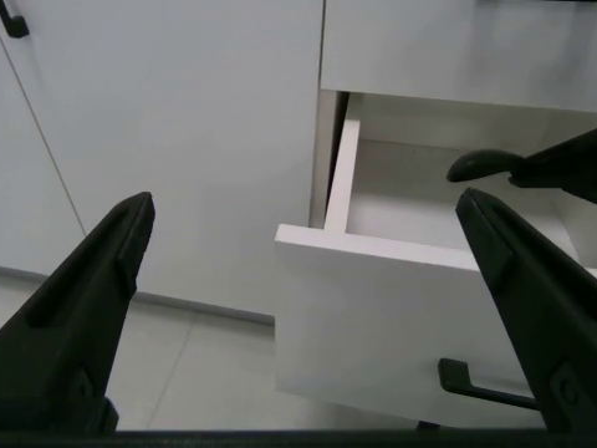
Question: Estimate the camera's range to the point at (473, 88). [cm] No need to be exact.
Answer: 43 cm.

Question: Not the pixel distance, the real one: how far is the point at (382, 291) from the point at (116, 25), in cm? No need to be exact.
Answer: 40 cm.

Question: For this photo, is the point at (382, 291) or the point at (510, 311) closer to the camera?
Answer: The point at (510, 311).

